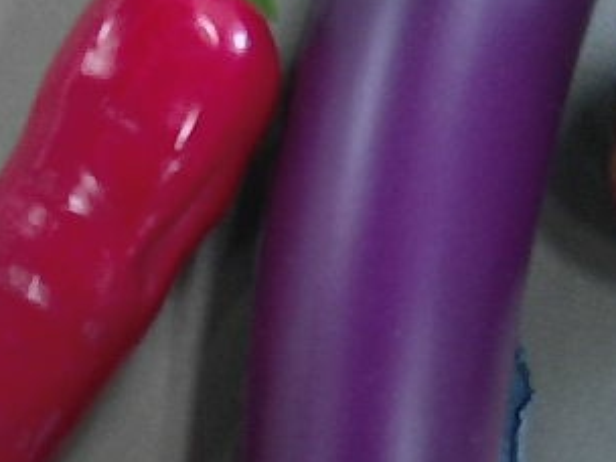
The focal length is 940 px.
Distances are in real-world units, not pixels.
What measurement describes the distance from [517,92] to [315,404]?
2.08 inches

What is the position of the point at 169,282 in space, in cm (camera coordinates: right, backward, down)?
(-2.1, -14.4, 0.8)

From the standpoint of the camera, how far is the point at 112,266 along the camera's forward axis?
13.7 cm

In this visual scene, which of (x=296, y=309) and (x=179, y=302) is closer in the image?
(x=296, y=309)

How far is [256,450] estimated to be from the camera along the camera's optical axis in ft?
0.450

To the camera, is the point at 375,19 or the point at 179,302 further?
the point at 179,302

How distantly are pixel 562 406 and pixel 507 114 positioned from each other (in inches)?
2.39

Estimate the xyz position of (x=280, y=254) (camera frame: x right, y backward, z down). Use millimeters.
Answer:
(-4, -139, 3)

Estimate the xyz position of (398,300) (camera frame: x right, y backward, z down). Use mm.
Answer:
(13, -133, 10)

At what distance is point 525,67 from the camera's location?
14.0 centimetres

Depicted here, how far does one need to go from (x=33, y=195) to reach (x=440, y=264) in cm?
6.0

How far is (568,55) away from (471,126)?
21 mm

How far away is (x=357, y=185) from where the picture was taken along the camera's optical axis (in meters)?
0.136

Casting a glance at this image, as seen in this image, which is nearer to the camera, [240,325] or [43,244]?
[43,244]

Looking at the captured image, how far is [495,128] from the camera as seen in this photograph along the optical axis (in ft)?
0.452

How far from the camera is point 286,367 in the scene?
0.135 metres

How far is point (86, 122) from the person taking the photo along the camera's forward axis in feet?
0.445

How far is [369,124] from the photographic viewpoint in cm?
13.7

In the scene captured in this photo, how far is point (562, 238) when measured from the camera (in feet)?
0.574

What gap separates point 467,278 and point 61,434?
0.066 m

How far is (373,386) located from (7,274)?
56mm
